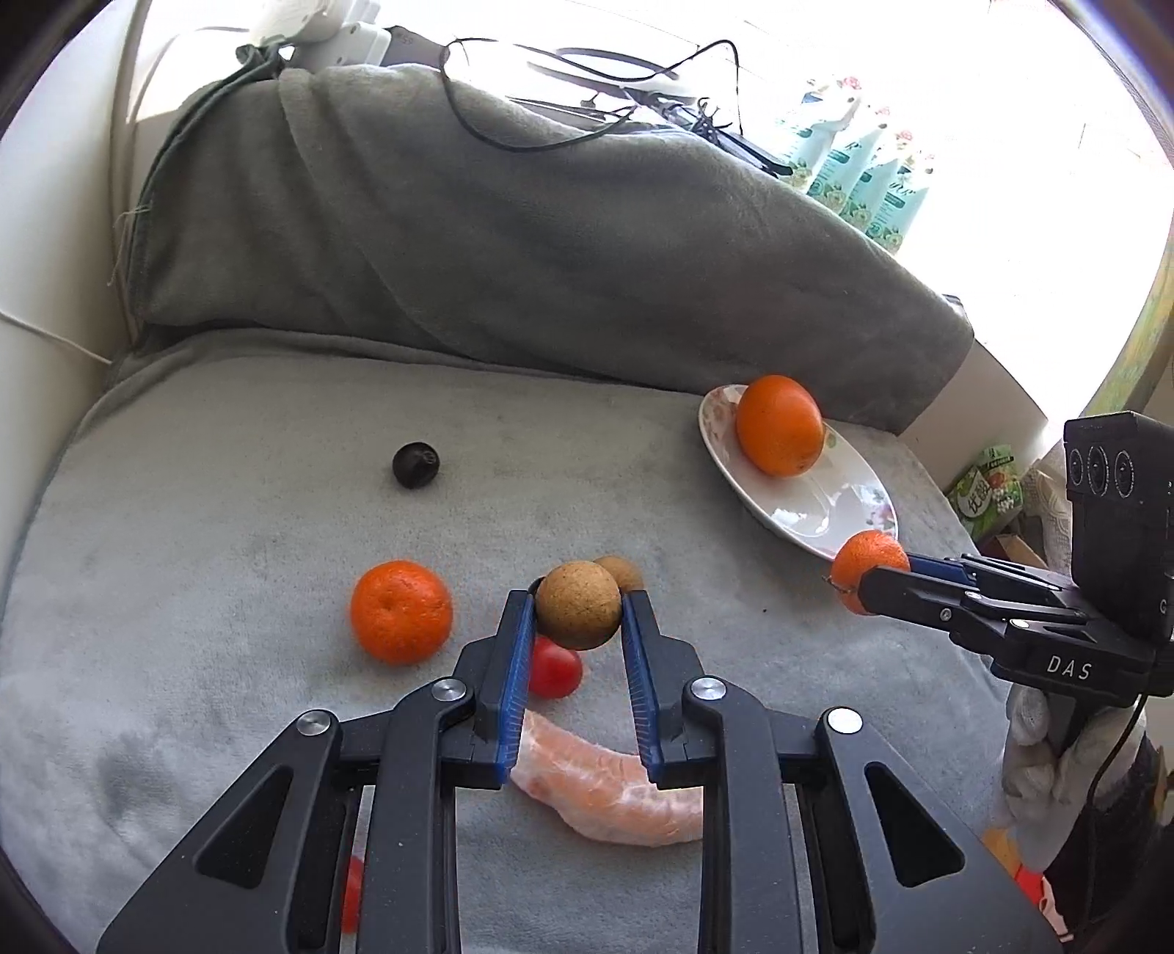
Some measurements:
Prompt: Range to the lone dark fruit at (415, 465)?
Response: The lone dark fruit at (415, 465) has a depth from the camera of 8.4 inches.

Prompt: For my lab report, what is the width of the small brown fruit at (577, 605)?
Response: A gripper closing on the small brown fruit at (577, 605) needs an opening of about 0.9 inches.

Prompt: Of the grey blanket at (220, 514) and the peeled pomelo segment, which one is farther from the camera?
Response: Looking at the peeled pomelo segment and the grey blanket, the one further back is the grey blanket.

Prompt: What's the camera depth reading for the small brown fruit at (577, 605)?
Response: Looking through the camera, the small brown fruit at (577, 605) is about 4.4 inches away.

